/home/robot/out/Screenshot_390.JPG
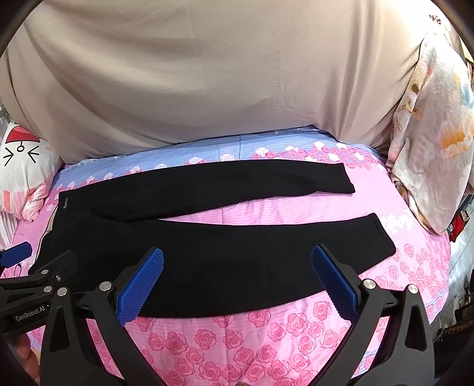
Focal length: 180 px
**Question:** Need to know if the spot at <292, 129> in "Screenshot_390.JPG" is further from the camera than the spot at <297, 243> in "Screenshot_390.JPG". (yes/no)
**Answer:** Yes

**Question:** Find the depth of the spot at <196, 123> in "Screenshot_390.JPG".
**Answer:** 45.1 centimeters

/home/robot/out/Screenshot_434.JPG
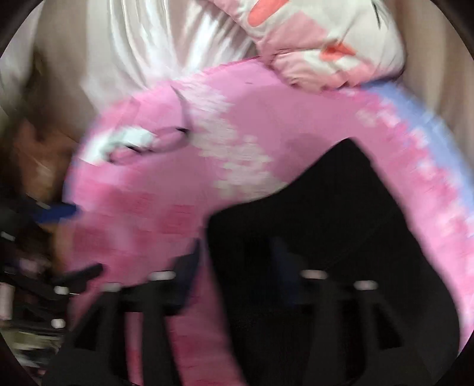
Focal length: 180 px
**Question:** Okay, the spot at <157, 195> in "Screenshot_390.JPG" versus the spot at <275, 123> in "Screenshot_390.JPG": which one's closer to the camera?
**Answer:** The spot at <157, 195> in "Screenshot_390.JPG"

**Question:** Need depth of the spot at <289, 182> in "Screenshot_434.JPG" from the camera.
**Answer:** 12.0 centimeters

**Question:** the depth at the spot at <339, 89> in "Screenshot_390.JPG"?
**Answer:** 39.3 centimeters

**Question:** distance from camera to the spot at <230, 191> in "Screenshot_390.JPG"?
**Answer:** 40.2 centimeters

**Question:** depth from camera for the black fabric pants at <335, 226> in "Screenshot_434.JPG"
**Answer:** 10.1 centimeters

